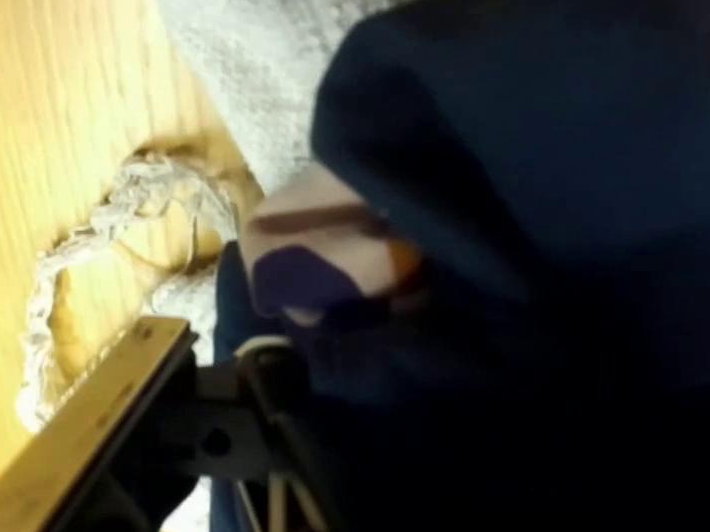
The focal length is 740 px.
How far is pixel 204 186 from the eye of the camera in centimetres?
20.7

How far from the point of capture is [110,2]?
0.189 meters

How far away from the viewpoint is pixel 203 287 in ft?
0.707

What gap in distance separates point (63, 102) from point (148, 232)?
0.046 m

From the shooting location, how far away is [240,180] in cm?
20.6

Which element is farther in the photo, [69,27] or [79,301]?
[79,301]

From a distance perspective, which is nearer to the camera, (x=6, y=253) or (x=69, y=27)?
(x=69, y=27)

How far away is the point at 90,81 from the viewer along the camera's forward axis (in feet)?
0.658

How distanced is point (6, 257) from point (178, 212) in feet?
0.226

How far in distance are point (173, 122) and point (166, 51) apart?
2.0 cm

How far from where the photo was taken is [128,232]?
0.222 metres

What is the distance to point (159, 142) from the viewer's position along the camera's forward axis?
207 mm

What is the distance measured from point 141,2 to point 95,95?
0.031m

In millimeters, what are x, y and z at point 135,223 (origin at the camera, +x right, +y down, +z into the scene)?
(-67, -13, 220)

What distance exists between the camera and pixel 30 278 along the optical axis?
0.239m

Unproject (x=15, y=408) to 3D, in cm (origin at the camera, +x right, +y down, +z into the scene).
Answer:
(-12.9, 5.5, 26.9)

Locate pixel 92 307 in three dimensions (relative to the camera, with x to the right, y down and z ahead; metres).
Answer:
(-0.088, 0.014, 0.239)

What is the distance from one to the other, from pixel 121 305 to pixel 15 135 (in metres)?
0.064

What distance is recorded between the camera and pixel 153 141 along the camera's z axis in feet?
0.679
